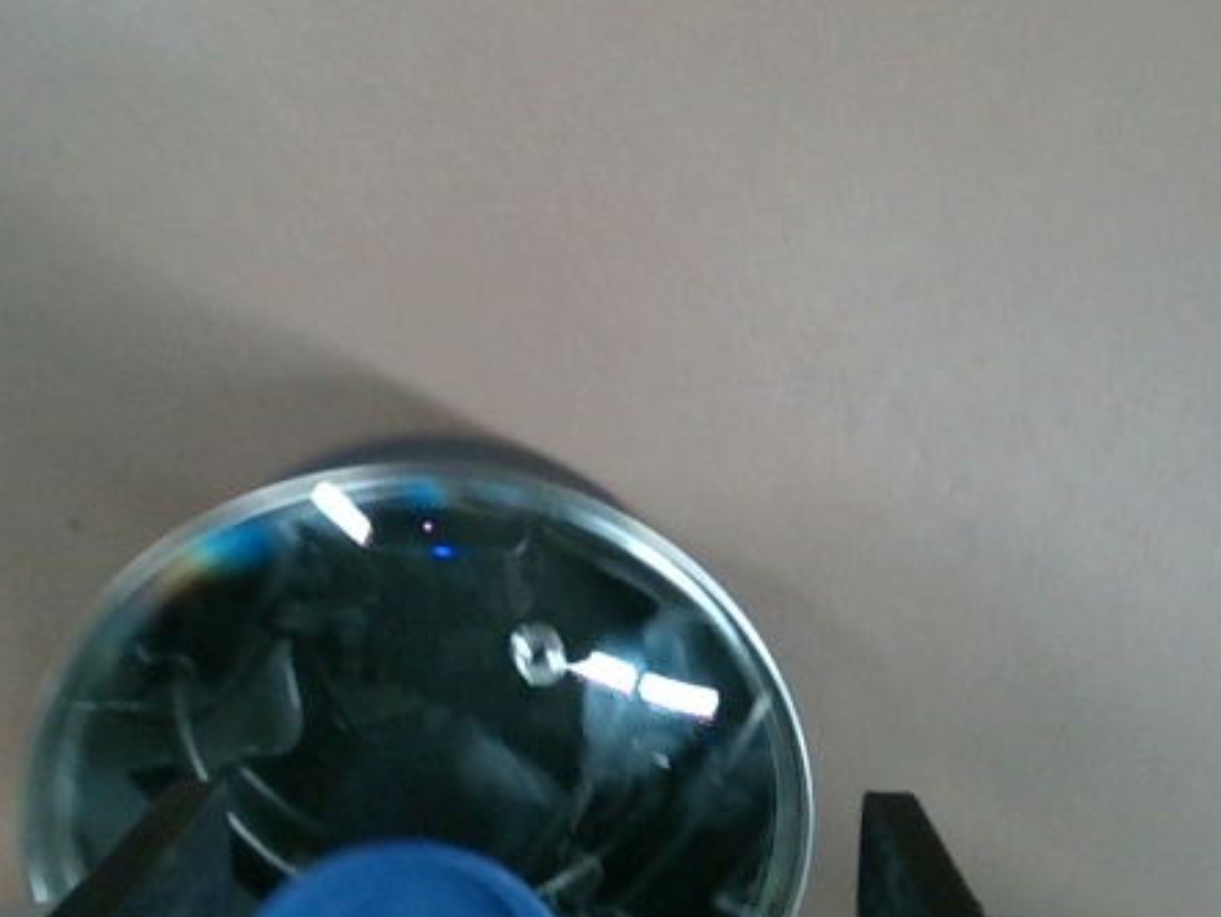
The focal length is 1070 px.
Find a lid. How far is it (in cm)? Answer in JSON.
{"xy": [443, 650], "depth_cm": 25.0}
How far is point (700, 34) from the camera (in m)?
0.290
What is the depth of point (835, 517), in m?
0.319
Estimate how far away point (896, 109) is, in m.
0.299
